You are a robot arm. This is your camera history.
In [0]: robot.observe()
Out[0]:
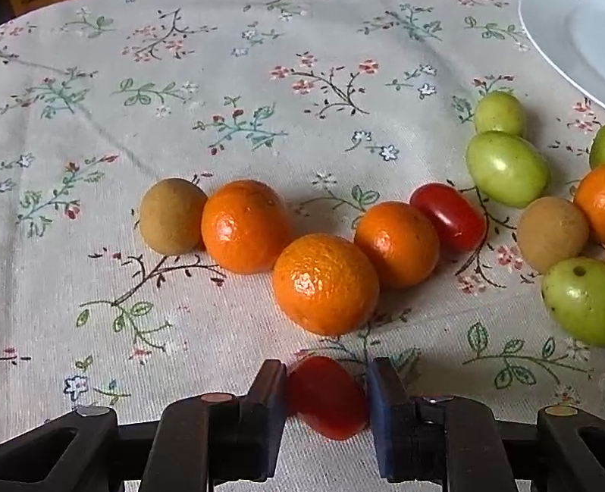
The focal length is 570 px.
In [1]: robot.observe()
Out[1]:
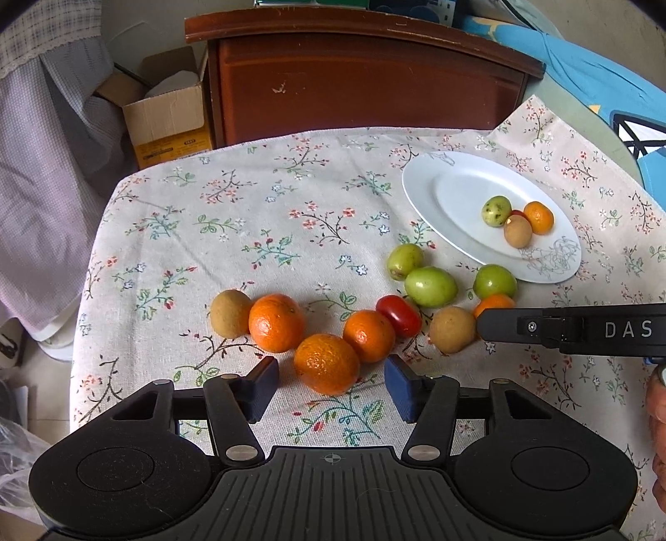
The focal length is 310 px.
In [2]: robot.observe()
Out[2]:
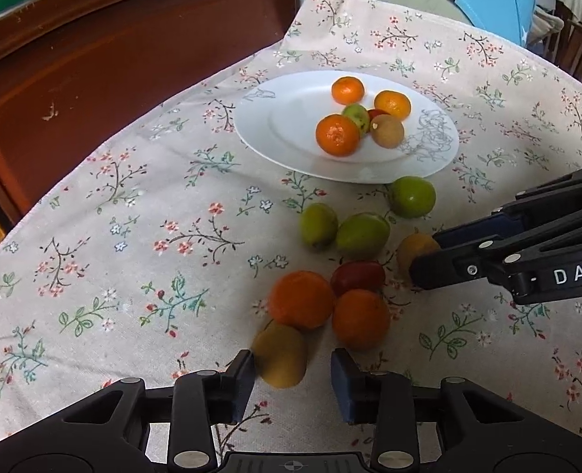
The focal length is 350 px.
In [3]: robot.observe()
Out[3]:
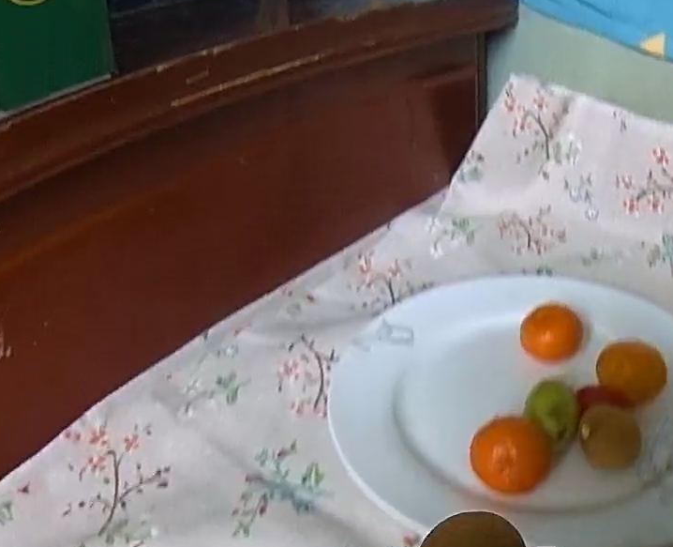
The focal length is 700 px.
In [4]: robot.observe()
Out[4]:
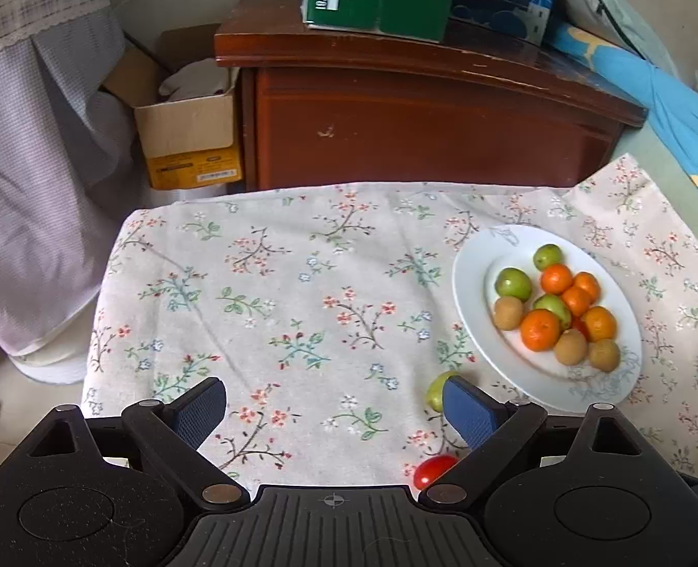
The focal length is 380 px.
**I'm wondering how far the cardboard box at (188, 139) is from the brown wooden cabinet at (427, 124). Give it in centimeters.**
28.8 centimeters

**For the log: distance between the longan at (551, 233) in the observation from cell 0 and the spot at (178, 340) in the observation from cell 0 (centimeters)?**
13.3 centimeters

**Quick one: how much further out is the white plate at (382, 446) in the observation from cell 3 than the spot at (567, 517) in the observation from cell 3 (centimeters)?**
4.5 centimeters

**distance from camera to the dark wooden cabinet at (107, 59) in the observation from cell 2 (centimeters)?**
24.8 centimeters

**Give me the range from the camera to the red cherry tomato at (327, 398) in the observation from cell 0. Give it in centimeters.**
14.3 centimeters

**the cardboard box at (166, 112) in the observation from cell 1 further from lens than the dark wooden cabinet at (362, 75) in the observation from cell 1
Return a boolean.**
True

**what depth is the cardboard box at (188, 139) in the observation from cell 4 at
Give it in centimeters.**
42.5 centimeters

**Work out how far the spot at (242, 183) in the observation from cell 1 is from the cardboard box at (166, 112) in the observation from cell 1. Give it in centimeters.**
22.7 centimeters

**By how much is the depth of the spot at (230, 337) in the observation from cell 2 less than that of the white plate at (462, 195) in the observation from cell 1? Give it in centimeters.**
11.4 centimeters

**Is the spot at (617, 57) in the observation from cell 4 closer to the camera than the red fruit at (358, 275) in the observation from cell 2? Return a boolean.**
False

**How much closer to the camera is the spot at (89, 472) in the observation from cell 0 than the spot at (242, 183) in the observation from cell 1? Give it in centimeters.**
20.4 centimeters

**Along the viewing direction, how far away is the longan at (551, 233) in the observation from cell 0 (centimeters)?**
18.4 centimeters

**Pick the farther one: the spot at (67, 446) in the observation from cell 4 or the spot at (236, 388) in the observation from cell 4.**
The spot at (236, 388) in the observation from cell 4

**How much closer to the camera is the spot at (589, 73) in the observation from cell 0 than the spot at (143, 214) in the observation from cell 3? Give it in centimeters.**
7.5 centimeters

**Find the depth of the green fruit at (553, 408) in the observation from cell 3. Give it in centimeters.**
28.7 centimeters

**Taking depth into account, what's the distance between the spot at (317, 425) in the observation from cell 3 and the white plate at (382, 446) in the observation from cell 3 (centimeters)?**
4.3 centimeters

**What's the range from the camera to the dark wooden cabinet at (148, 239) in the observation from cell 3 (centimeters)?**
34.7 centimeters

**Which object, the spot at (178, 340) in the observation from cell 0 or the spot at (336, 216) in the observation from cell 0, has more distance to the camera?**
The spot at (336, 216) in the observation from cell 0

